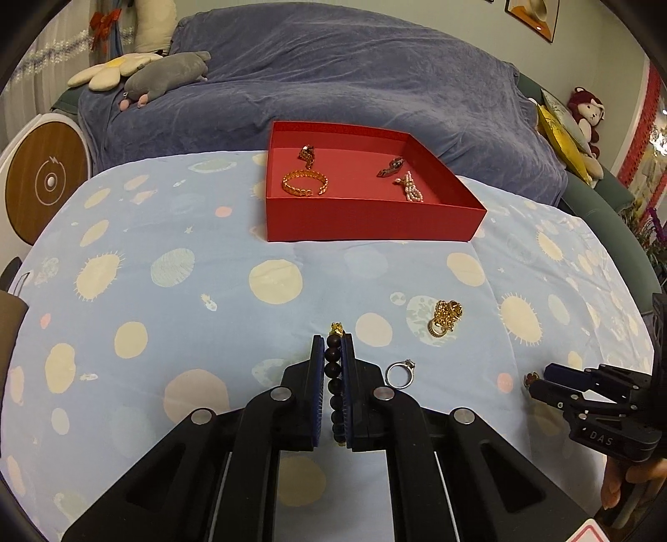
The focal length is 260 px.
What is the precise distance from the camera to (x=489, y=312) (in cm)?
22.4

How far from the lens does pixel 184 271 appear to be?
0.204 meters

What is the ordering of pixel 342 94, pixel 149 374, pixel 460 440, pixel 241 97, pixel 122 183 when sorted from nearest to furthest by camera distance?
pixel 460 440
pixel 149 374
pixel 122 183
pixel 241 97
pixel 342 94

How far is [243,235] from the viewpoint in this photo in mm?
241

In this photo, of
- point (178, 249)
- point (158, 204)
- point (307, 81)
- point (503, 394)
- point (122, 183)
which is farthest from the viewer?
point (307, 81)

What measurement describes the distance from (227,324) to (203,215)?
0.472ft

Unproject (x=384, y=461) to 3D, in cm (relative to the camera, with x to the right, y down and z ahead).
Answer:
(3.1, 11.5, 13.3)

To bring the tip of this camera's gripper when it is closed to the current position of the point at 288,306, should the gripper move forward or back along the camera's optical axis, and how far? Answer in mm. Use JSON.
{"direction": "forward", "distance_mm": 68}

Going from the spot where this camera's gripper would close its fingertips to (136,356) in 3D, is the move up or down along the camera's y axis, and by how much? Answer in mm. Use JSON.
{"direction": "down", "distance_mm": 23}

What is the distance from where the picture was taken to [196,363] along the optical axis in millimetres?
157

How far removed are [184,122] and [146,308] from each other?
814 mm

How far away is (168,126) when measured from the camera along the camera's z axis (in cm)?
63.9

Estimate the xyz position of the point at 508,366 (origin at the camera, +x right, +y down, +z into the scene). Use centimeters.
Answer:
(15.7, 7.8, 18.6)

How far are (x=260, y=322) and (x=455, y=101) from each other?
132.3 cm

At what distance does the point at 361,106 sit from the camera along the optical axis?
709 mm

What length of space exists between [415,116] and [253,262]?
83.0cm

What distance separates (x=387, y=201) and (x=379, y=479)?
0.724 ft

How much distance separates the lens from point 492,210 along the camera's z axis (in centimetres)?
35.1

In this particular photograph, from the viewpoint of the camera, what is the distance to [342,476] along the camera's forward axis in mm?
124

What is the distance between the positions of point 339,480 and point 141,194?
1.287 ft

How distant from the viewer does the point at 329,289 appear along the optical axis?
0.215 m

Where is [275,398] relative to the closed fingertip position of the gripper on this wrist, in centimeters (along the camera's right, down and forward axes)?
(-1.7, 0.0, -6.1)

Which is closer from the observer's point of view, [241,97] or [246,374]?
[246,374]

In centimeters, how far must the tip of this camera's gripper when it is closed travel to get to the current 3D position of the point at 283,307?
7.9

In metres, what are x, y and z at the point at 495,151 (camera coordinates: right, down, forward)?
(0.630, -0.505, 0.781)

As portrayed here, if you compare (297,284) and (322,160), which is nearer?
(297,284)

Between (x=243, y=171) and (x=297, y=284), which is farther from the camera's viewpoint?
(x=243, y=171)
